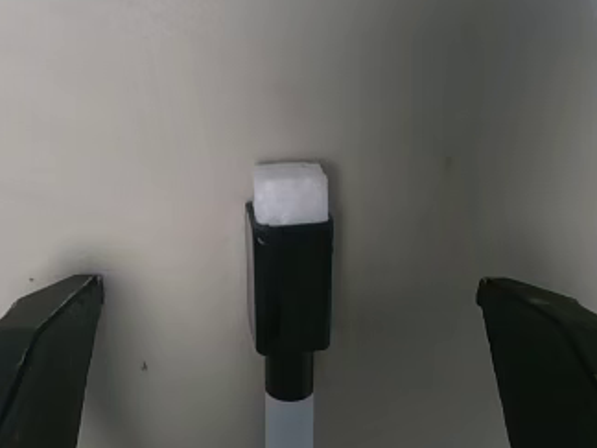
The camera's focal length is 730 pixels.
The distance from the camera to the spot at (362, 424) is 13.8 centimeters.
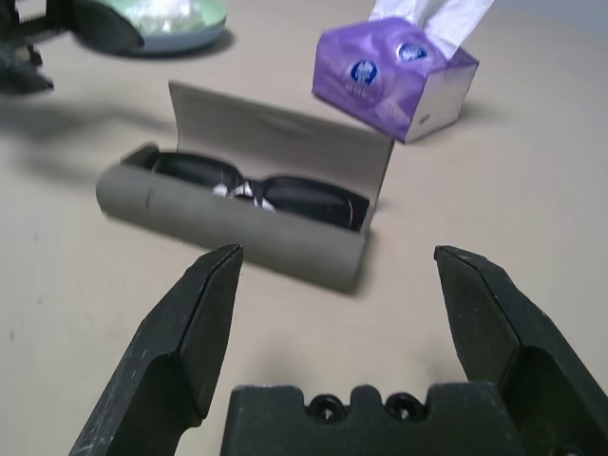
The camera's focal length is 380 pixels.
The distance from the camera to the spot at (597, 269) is 23.0 centimeters.
